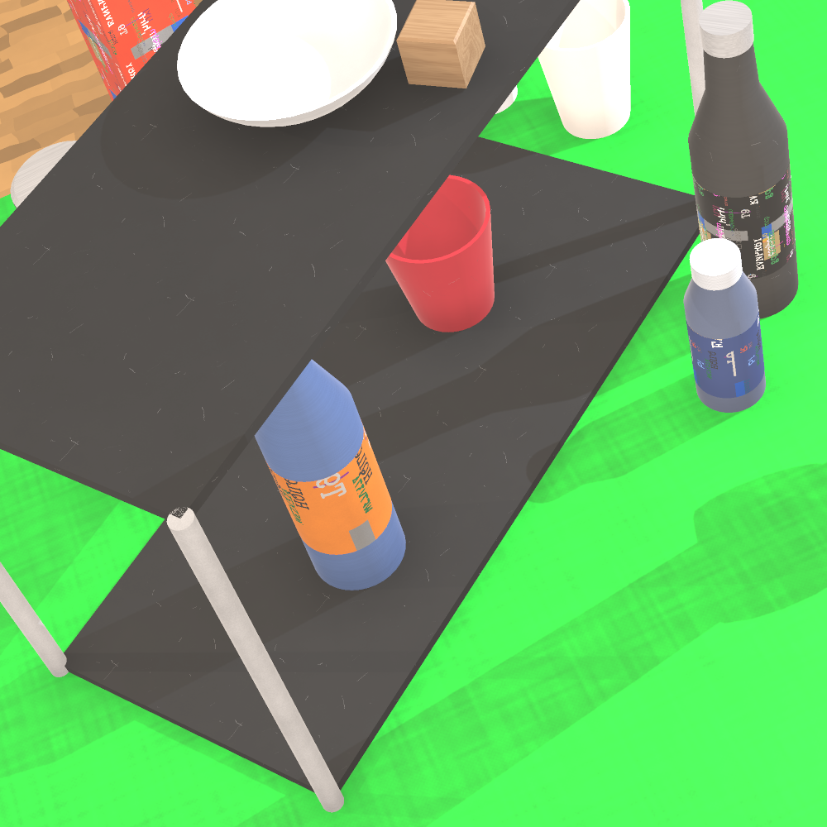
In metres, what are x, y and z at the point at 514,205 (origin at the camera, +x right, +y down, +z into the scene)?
(0.072, -0.148, 1.312)

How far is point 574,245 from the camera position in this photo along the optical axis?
1.276 meters

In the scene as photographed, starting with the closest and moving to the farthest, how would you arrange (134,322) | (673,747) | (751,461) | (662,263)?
1. (134,322)
2. (673,747)
3. (751,461)
4. (662,263)

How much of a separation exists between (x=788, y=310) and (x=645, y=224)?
124mm

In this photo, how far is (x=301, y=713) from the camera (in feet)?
3.575

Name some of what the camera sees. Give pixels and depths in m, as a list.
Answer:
- bottle (724, 328): 1.105 m

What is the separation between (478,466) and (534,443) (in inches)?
1.53

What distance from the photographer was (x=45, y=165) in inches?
50.68

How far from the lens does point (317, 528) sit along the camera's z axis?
1.086 meters

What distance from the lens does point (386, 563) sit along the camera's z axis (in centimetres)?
112.8

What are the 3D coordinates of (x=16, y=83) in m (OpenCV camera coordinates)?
(-0.553, -0.460, 2.567)

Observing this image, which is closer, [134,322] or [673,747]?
[134,322]

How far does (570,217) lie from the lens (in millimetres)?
1293

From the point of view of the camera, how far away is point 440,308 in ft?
4.022

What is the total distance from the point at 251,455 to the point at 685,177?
0.367 meters

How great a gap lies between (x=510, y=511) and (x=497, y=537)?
21mm

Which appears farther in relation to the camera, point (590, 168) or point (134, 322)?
point (590, 168)

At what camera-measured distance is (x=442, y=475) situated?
1177 millimetres
